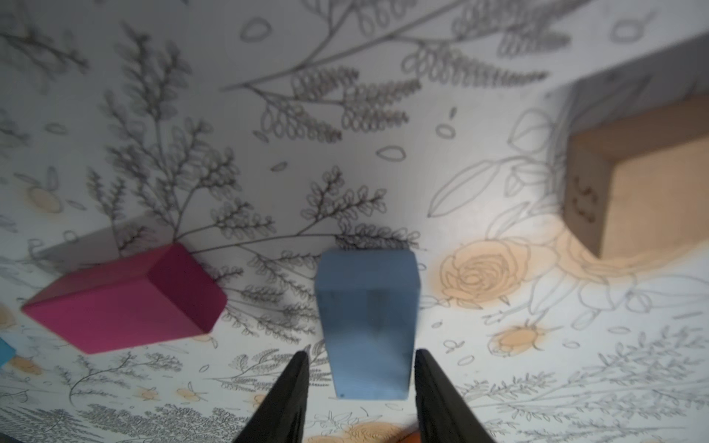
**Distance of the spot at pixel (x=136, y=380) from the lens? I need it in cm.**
About 14 centimetres.

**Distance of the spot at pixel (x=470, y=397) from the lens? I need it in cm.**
About 12 centimetres.

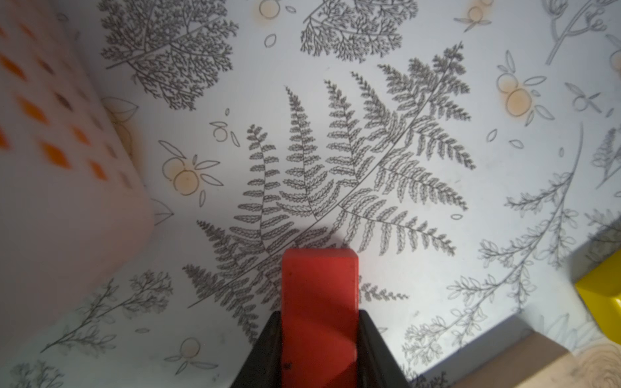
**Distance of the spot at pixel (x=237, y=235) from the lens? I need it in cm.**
About 10 centimetres.

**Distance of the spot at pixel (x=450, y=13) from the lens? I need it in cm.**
About 10 centimetres.

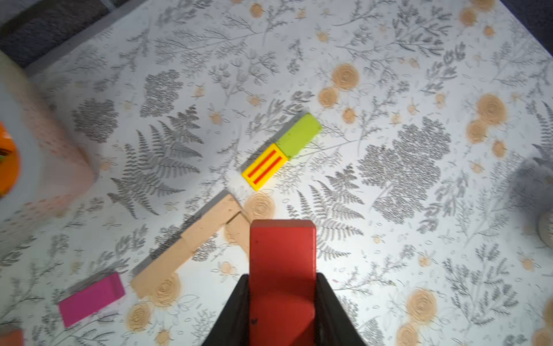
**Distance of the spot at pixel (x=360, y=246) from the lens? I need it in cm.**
About 25 centimetres.

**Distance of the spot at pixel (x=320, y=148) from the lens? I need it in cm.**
About 27 centimetres.

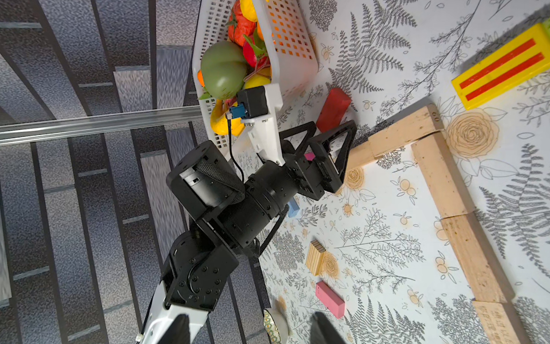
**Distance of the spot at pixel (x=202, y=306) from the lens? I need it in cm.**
About 27 centimetres.

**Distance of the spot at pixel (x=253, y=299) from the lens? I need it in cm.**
About 79 centimetres.

